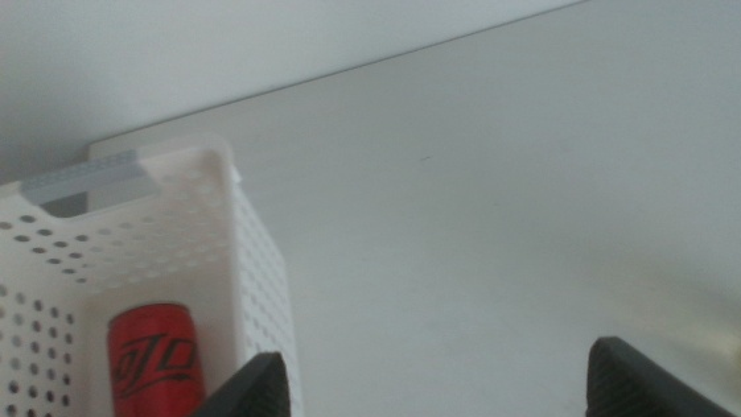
How far are the tips of the gripper jaws from the dustbin? (in centimetres)
24.4 centimetres.
Before grasping the can, does the gripper need to go left? True or false?
True.
Tell me how much farther the gripper must advance to line up with the can. (in centimetres)
22.5 centimetres.
